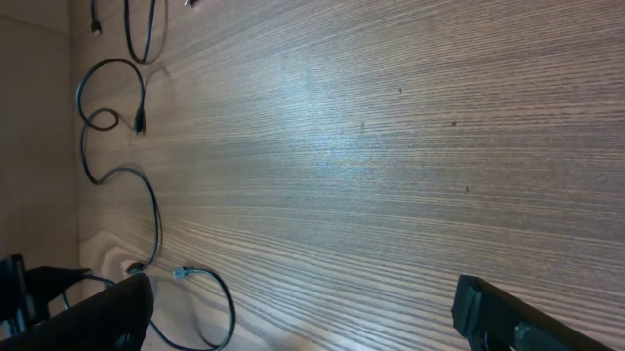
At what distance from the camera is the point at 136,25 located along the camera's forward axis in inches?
21.73

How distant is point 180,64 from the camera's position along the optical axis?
0.484 m

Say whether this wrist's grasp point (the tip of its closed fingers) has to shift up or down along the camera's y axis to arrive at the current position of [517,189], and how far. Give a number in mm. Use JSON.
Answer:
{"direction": "up", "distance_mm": 23}

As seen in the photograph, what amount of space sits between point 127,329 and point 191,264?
44.0 cm

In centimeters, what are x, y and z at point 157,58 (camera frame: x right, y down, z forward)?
(-24.9, -19.1, 51.8)

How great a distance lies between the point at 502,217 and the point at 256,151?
0.275 meters

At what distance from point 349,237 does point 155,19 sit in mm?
473

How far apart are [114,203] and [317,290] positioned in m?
0.480

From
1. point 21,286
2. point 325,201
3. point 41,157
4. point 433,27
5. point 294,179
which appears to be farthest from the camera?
point 41,157

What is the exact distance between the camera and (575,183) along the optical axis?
0.745ft

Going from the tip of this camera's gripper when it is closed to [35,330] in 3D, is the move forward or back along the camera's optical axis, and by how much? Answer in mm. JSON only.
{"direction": "back", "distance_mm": 34}

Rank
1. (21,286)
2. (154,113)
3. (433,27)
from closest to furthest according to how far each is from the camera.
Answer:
(433,27) < (21,286) < (154,113)

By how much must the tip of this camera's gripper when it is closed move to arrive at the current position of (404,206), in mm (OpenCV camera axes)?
(90, -5, 203)

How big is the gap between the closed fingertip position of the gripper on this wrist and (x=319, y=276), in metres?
0.273

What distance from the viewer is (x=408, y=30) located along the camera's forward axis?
0.947 ft

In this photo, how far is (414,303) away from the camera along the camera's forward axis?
297mm

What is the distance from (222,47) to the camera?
430 mm

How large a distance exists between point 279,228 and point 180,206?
0.203m

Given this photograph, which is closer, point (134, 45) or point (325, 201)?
point (325, 201)

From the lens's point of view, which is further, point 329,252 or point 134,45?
point 134,45

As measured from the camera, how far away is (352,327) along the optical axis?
33.6cm

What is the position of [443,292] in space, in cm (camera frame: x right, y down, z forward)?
(12.0, 10.5, 28.1)

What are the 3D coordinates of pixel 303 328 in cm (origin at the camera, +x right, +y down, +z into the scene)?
(-0.7, 18.1, 37.2)

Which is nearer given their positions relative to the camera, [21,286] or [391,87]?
[391,87]

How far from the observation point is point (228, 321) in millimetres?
448

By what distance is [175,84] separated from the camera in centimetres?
49.3

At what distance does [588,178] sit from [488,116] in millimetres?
80
